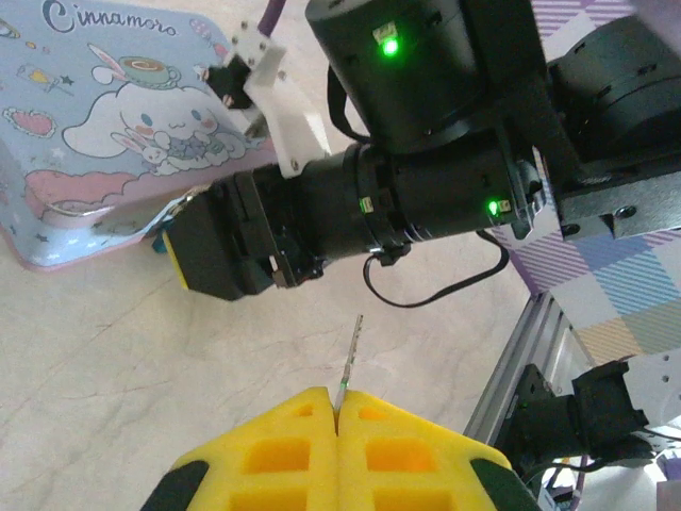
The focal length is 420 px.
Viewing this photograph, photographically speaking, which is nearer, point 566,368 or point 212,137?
point 212,137

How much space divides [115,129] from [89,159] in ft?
0.084

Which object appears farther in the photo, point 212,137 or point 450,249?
point 450,249

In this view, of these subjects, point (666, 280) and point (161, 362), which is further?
point (666, 280)

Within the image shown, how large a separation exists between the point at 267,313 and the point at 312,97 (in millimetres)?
291

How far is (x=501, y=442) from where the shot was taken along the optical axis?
442 millimetres

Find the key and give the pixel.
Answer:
(351, 356)

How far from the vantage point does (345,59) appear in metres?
0.141

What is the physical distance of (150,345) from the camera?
0.846 feet

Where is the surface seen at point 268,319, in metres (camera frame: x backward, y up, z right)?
(-0.323, -0.049, -0.051)

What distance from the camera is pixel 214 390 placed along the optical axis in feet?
0.893

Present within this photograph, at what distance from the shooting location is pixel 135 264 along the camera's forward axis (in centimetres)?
27.3

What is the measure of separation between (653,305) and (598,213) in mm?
648

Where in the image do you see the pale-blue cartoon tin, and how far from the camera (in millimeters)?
(100,137), 211 millimeters

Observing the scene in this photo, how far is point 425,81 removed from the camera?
14.0 cm

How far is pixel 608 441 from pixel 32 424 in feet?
1.494

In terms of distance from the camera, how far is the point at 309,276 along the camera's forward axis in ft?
0.710

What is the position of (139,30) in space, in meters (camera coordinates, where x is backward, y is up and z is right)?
(-0.260, 0.142, -0.122)

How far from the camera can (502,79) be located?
0.144 metres
